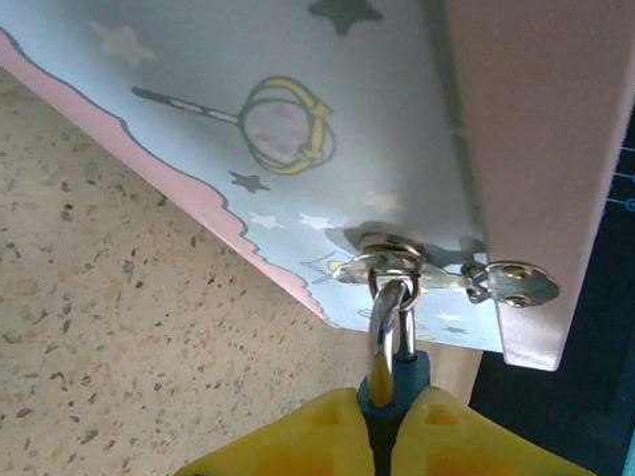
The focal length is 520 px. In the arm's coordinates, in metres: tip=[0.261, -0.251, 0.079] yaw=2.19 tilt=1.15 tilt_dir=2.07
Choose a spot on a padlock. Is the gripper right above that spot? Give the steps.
Padlock: pixel (412, 376)
Going straight down, the gripper lands at: (107, 311)
Gap right in the image ~ 0.006 m
Gap up in the image ~ 0.008 m, after correcting for the viewing angle (in raw pixels, the point is below the landing spot)
Image right, in the arm's axes = (cos(yaw), sin(yaw)) = (cos(2.19), sin(2.19)) = (-0.580, 0.814)
Image up, in the arm's axes = (-sin(yaw), cos(yaw)) = (-0.814, -0.580)
Move = gap right * image right + gap up * image up = 0.006 * (-0.580, 0.814) + 0.008 * (-0.814, -0.580) = (-0.010, 0.000) m
Target = tip + move = (0.261, -0.251) + (-0.010, 0.000) = (0.251, -0.251) m
Length of the move = sqrt((-0.010)**2 + 0.000**2) = 0.010 m
Lined up (within 0.02 m)? 0.010 < 0.02, so yes
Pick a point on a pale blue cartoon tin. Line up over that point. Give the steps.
Pale blue cartoon tin: pixel (270, 72)
Going straight down, the gripper lands at: (107, 311)
Gap right in the image ~ -0.004 m
Gap up in the image ~ 0.063 m
Image right, in the arm's axes = (cos(yaw), sin(yaw)) = (cos(2.19), sin(2.19)) = (-0.580, 0.814)
Image up, in the arm's axes = (-sin(yaw), cos(yaw)) = (-0.814, -0.580)
Move = gap right * image right + gap up * image up = -0.004 * (-0.580, 0.814) + 0.063 * (-0.814, -0.580) = (-0.049, -0.040) m
Target = tip + move = (0.261, -0.251) + (-0.049, -0.040) = (0.212, -0.291) m
Length of the move = sqrt((-0.049)**2 + (-0.040)**2) = 0.063 m
Lined up before the move (within 0.02 m)? 0.063 >= 0.02, so no
